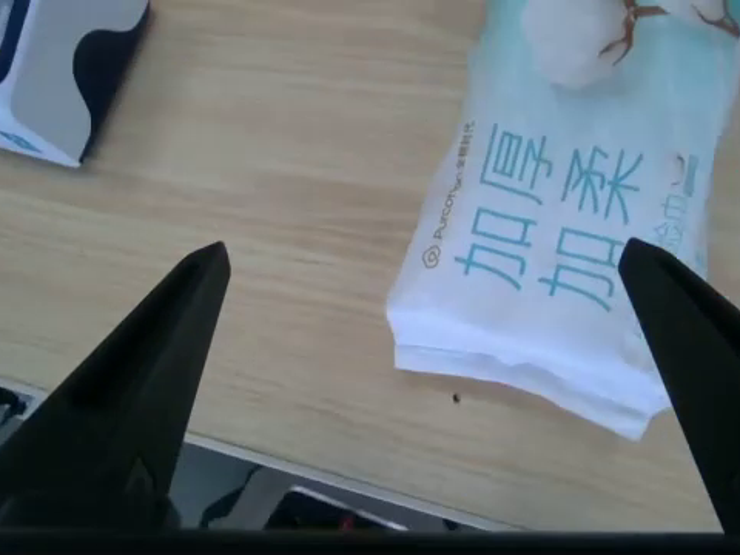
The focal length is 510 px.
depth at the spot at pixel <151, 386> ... 8.3 cm
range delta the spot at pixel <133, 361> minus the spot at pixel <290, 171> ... -17.6 cm
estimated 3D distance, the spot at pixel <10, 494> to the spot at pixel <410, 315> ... 13.3 cm
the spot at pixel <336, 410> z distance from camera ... 23.5 cm
